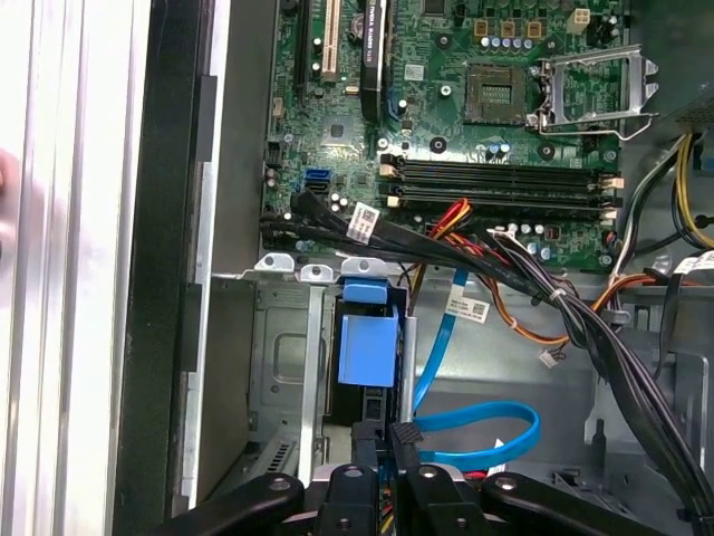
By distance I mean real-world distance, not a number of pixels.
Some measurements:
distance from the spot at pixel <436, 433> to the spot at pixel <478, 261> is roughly 0.146 m
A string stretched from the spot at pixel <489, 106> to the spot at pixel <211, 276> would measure 0.239 m.
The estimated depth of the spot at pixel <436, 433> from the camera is 0.322 m.
